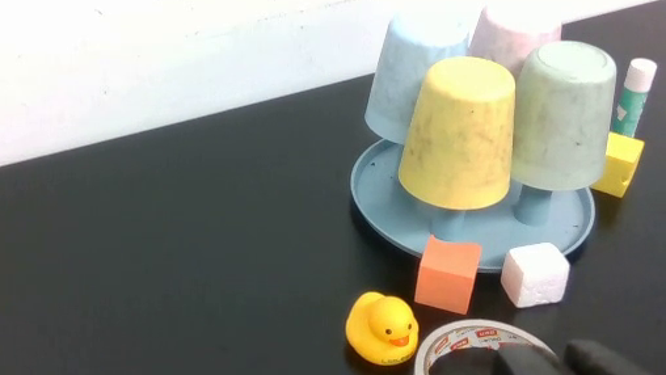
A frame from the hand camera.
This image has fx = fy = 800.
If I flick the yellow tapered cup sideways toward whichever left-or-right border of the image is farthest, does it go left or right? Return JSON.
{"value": "left"}

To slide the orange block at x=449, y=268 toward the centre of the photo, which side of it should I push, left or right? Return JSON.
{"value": "right"}

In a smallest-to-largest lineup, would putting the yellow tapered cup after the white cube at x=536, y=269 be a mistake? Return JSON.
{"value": "no"}

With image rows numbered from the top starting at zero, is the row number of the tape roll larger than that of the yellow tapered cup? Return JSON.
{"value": "yes"}

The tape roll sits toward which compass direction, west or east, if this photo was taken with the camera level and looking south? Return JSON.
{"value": "west"}

